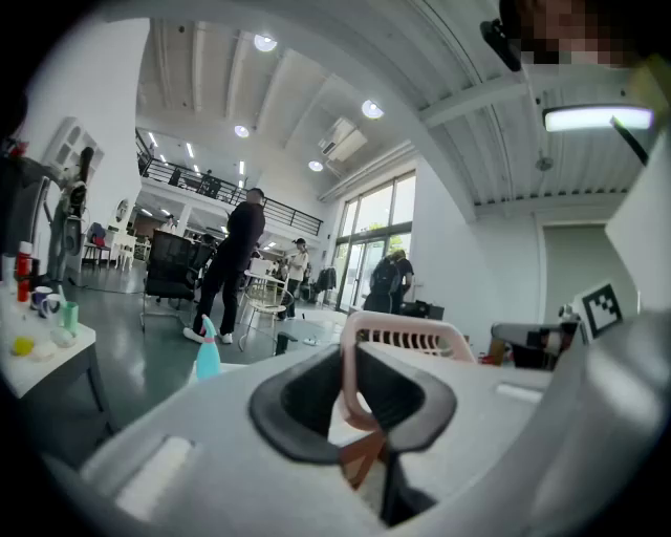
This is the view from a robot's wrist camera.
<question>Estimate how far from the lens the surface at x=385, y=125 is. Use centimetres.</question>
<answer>about 362.3 centimetres</answer>
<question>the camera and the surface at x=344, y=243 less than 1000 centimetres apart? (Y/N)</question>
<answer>Y</answer>
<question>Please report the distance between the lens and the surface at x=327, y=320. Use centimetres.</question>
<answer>about 349.2 centimetres</answer>
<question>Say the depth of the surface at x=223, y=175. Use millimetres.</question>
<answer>about 5462 millimetres</answer>
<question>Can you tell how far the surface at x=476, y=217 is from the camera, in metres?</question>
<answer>about 2.104 metres</answer>
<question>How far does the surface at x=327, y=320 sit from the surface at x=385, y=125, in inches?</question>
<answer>about 218.9 inches</answer>
